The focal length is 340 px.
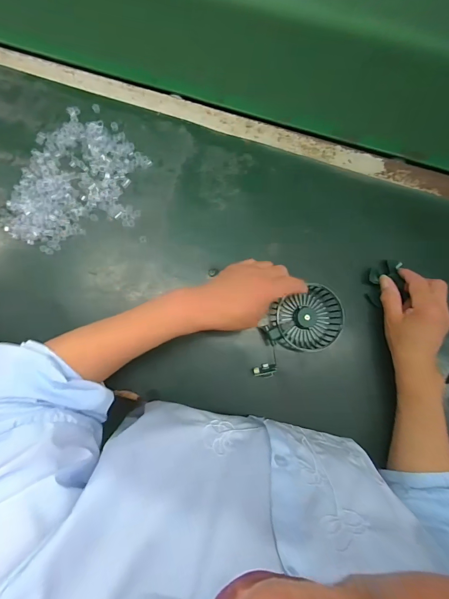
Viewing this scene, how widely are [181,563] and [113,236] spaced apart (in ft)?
1.267

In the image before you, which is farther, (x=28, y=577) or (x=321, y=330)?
(x=321, y=330)

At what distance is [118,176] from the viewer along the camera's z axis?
1.563ft

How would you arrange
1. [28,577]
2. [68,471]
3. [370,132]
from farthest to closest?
[370,132], [68,471], [28,577]

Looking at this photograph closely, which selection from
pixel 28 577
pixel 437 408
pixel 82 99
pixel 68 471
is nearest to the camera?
pixel 28 577

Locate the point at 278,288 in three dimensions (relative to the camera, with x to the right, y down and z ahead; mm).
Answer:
(65, -13, 406)

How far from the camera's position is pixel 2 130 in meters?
0.482

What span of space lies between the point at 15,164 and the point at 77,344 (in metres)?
0.296

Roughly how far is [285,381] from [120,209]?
337 mm

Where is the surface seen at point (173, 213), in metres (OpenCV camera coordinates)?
(-0.072, -0.122, 0.477)

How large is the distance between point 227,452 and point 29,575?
0.168m

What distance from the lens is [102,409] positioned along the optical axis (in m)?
0.347

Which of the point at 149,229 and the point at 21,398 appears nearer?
the point at 21,398

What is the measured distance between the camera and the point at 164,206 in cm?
47.8

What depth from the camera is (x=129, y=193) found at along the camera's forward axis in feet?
1.561

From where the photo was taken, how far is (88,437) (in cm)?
30.9

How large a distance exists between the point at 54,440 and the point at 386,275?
1.436ft

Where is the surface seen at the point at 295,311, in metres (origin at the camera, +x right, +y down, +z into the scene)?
(0.099, 0.017, 0.470)

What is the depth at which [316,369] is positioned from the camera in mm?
463

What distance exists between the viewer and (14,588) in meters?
0.171

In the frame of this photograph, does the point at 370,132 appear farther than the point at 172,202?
Yes

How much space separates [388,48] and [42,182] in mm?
775

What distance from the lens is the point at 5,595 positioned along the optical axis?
0.168 metres
